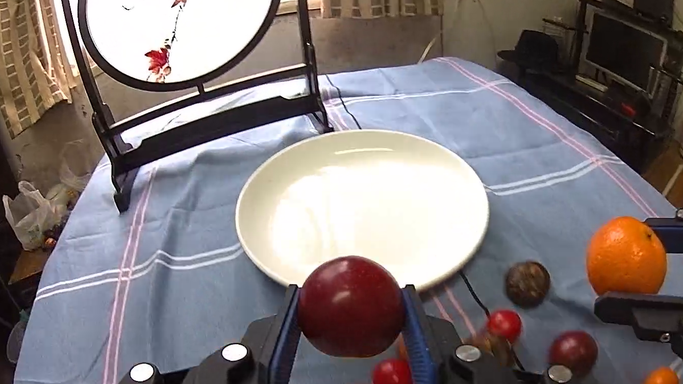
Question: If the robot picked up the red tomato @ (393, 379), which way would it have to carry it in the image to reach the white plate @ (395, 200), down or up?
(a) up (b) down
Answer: (a) up

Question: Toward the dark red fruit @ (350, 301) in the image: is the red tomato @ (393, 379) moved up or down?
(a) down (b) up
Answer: (b) up

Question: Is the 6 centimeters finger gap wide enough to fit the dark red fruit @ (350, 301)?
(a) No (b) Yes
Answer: (b) Yes

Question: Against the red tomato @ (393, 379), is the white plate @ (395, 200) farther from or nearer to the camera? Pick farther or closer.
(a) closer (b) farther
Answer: (b) farther

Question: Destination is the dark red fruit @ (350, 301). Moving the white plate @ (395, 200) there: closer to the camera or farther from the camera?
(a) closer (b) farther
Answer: (a) closer

